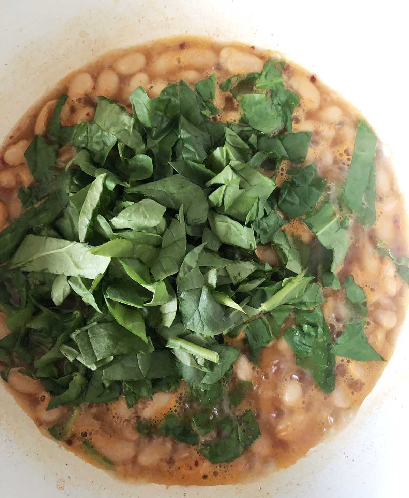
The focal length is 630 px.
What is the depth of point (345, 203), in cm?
31.0
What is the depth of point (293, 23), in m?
0.309
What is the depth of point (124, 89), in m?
0.302
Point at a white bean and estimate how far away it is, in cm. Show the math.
Position in the image: (240, 61)
Opposite edges: (219, 55), (262, 67)
Span in pixels = √((262 − 219)² + (67 − 55)²) = 45 px
True span ≈ 2.2 cm
Distance from the camera = focal length × true span / span in pixels = 630 × 2.2 / 45 = 30.8 cm
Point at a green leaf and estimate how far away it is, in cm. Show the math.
Position in the image: (362, 175)
Opposite edges: (361, 222), (363, 120)
Span in pixels = √((363 − 361)² + (222 − 120)²) = 102 px
True span ≈ 5.1 cm
Distance from the camera = focal length × true span / span in pixels = 630 × 5.1 / 102 = 31.5 cm
